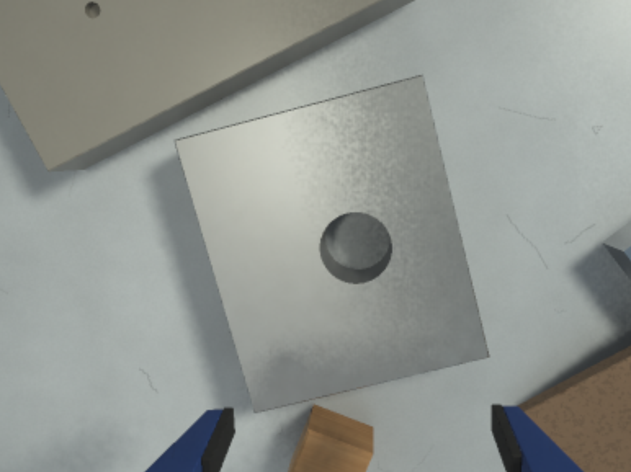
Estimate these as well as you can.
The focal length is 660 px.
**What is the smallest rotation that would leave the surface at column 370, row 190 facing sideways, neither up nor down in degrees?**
90

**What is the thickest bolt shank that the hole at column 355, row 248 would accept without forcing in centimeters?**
2.4

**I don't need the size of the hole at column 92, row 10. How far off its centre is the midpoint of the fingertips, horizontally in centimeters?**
14.1

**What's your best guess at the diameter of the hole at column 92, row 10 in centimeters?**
0.5

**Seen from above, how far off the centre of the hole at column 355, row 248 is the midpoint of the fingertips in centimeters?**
3.4

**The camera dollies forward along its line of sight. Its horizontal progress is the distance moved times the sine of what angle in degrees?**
9

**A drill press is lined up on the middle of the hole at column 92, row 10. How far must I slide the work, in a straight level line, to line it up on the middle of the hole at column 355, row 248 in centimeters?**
11.4

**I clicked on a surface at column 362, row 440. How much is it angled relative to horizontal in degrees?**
89

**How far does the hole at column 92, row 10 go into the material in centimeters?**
0.4

